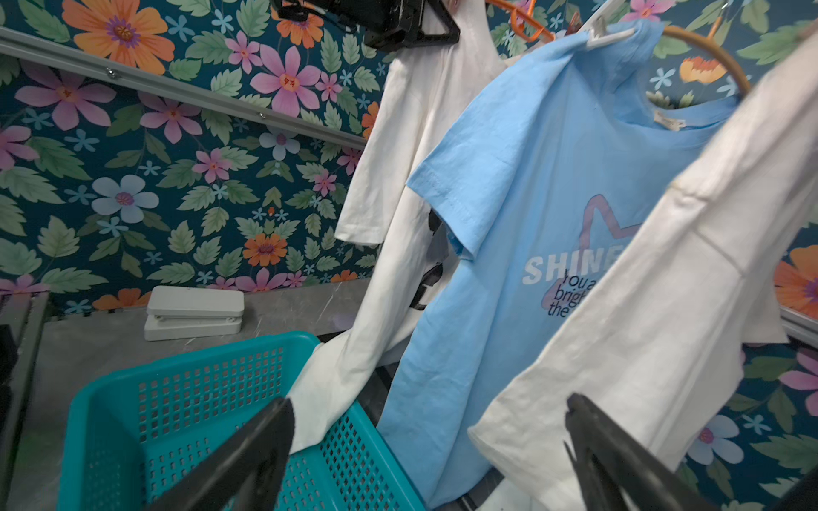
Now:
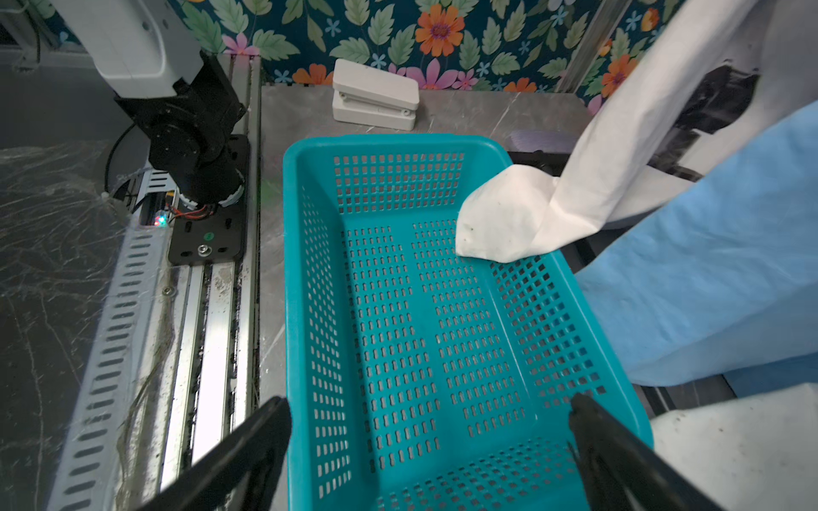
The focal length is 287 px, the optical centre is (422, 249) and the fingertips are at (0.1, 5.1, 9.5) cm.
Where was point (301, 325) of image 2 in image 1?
out of view
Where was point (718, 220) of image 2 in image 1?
[422, 362]
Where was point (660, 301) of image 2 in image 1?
[425, 423]
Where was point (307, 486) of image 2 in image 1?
out of view
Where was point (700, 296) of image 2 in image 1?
[439, 411]
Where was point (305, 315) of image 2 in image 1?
out of view
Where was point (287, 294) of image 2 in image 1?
out of view
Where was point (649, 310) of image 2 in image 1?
[423, 432]
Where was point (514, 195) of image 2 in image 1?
[320, 373]
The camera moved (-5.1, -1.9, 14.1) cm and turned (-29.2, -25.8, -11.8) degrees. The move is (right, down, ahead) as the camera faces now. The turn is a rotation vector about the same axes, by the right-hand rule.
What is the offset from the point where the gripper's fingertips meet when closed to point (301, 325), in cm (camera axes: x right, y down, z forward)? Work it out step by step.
Match in image 1: out of view, so can't triangulate
Depth by eye ~ 21.2 cm
Right of the camera ~ -9.0 cm
Down from the camera ~ 5.3 cm
From the fingertips = (right, down, depth) - fingertips = (-9.0, 5.3, 21.2) - (0.1, 5.1, 9.5) = (-9.1, 0.2, 11.7) cm
Between the fingers? no
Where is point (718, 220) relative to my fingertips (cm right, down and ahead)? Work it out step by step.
Match in image 1: (422, 362)
Lens distortion: small
Corrected for the turn = (422, 362) rotated by (29.2, 25.8, 11.8) degrees = (549, 224)
Disparity in x = 549 - 718 = -169 px
Pixels from centre = 549 - 422 = 127 px
Depth = (focal length * move right - pixels from centre * move ahead) / disparity = (287 * (-5.1) - 127 * 14.1) / (-169) = (-1463.7 - 1790.7) / (-169) = -3254.4 / (-169) = 19.3 cm
Right of the camera = (x - centre x) * depth / focal length = (718 - 422) * 19.3 / 287 = 19.9 cm
Down from the camera = (y - centre y) * depth / focal length = (220 - 249) * 19.3 / 287 = -2.0 cm
From the fingertips = (right, down, depth) - fingertips = (19.9, -2.0, 19.3) - (0.1, 5.1, 9.5) = (19.8, -7.1, 9.8) cm
Between the fingers? no
